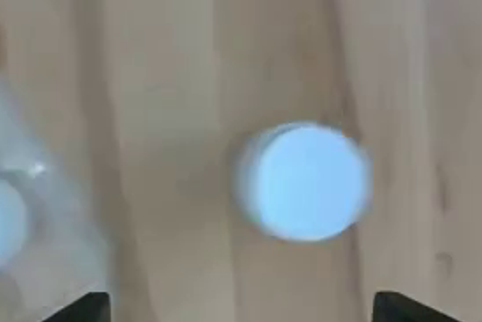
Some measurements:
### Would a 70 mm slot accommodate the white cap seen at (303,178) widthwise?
yes

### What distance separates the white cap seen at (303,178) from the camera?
181 mm

